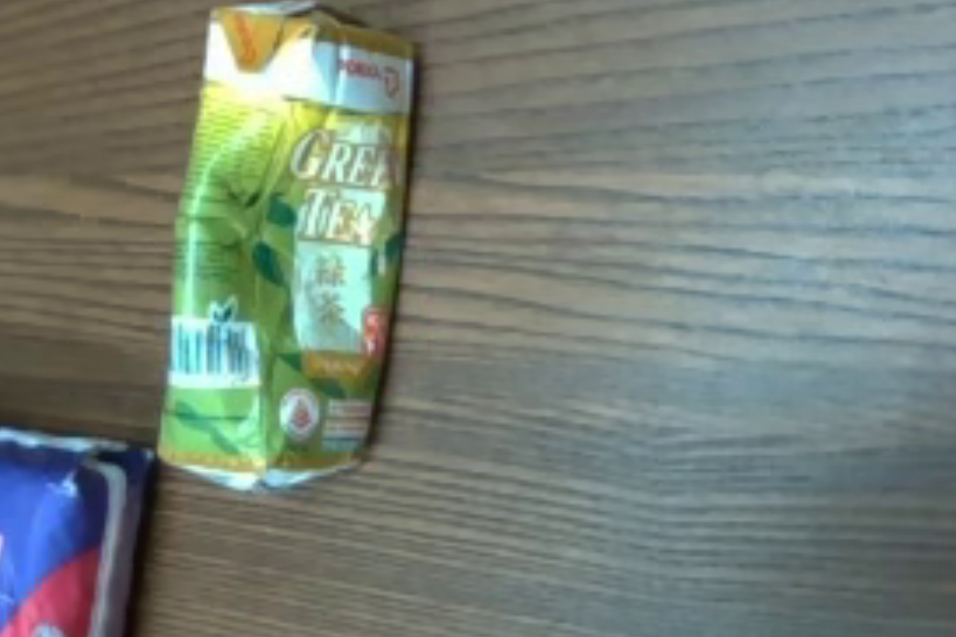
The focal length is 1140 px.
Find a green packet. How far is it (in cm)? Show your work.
Pixel: (288, 208)
Endpoints: (269, 483), (306, 5)
Apparent size = √((306 - 269)² + (483 - 5)²) = 479 px
Physical size ≈ 13.2 cm
Depth = focal length · physical size / apparent size = 1140 · 13.2 / 479 = 31.4 cm
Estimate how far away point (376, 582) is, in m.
0.359
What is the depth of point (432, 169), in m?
0.356
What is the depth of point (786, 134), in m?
0.316
